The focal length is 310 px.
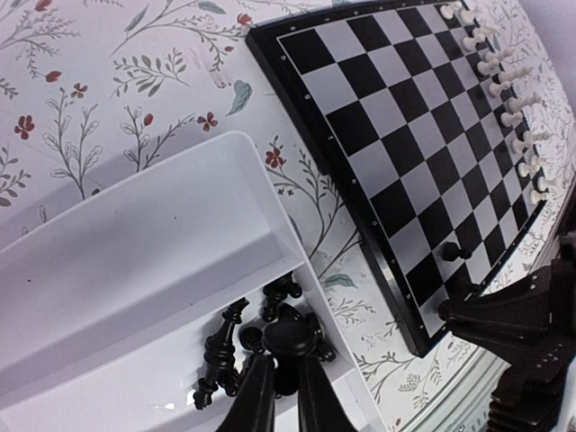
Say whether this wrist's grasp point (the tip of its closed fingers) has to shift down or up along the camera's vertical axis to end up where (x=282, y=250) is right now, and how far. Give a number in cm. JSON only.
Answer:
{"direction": "up", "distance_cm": 2.7}

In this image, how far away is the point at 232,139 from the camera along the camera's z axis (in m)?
0.183

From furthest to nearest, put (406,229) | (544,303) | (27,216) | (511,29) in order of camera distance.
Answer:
(511,29) > (406,229) > (27,216) > (544,303)

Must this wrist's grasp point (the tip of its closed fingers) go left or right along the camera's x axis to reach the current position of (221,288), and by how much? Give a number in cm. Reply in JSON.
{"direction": "left", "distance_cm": 4.0}

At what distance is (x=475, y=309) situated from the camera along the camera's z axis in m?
0.171

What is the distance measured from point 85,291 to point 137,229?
0.052 meters

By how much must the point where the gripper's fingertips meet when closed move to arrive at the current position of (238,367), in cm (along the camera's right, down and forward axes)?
(-3.1, 5.1, 8.9)

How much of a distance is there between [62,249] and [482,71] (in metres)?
0.392

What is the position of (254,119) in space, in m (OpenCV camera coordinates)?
(-0.021, -0.061, 0.196)

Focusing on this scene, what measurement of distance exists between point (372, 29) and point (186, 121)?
0.536ft

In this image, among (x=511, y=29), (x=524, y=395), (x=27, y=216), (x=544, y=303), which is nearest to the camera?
(x=524, y=395)

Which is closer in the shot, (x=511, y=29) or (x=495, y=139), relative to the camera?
(x=495, y=139)

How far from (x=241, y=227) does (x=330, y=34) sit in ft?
0.502

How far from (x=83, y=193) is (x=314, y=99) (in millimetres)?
159

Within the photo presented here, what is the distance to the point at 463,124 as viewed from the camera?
237 mm

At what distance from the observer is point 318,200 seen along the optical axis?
0.207 m

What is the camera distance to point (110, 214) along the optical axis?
16.4cm

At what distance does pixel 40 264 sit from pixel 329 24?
25.9cm

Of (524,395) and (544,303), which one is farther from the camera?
(544,303)

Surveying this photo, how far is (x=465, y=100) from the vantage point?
0.241 m

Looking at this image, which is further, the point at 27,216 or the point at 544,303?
the point at 27,216

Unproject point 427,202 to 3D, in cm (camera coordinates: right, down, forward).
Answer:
(10.9, -0.7, 21.7)

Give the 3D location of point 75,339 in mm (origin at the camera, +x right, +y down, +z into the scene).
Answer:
(-133, 81, 151)

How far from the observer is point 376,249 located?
201 mm

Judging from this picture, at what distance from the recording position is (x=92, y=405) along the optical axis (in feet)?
0.490

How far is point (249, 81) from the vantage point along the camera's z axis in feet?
0.643

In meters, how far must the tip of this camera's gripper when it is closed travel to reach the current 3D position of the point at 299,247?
0.088
